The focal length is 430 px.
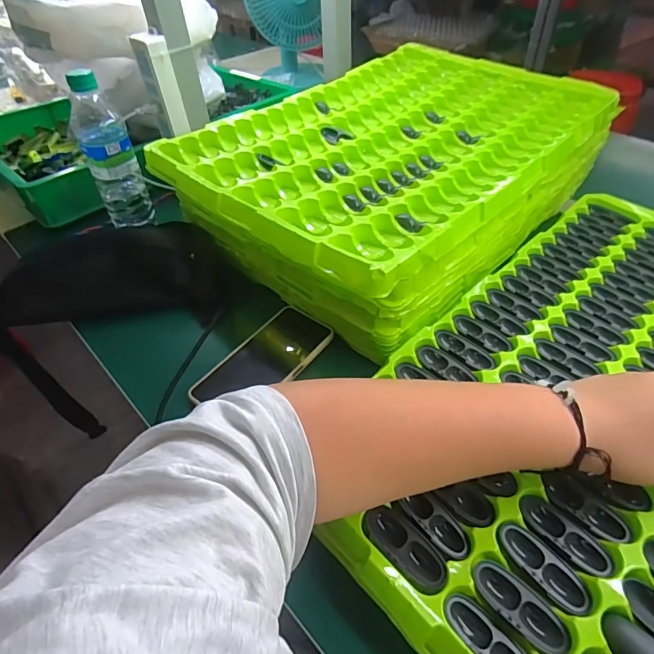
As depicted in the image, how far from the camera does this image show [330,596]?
1.089ft

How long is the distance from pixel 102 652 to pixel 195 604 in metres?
0.04

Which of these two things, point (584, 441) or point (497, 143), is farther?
point (497, 143)

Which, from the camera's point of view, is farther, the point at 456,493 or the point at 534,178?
the point at 534,178

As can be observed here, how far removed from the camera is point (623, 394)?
295 mm

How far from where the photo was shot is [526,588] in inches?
11.45

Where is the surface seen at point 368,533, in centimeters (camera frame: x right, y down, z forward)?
(3.2, 15.6, 32.2)

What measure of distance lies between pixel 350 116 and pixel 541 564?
2.054 ft

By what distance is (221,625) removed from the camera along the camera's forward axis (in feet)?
0.53

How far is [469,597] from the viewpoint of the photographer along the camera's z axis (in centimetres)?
29.4

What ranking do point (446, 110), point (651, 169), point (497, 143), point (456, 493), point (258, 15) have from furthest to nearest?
point (258, 15)
point (651, 169)
point (446, 110)
point (497, 143)
point (456, 493)

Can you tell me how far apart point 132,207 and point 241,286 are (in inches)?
8.92

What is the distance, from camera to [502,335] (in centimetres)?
44.1

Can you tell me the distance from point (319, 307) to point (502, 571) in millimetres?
303

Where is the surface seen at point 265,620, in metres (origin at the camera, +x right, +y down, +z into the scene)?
(-0.027, 0.126, 0.183)

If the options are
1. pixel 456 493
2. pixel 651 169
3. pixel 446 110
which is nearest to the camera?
pixel 456 493

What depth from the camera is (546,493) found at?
1.090 ft

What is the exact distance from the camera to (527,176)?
494mm

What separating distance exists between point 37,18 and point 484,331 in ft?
2.55

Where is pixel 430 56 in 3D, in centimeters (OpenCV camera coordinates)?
(18.8, -49.3, 77.5)

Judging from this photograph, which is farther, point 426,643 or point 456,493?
point 456,493

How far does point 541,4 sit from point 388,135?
189.2 centimetres

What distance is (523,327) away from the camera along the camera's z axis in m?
0.45
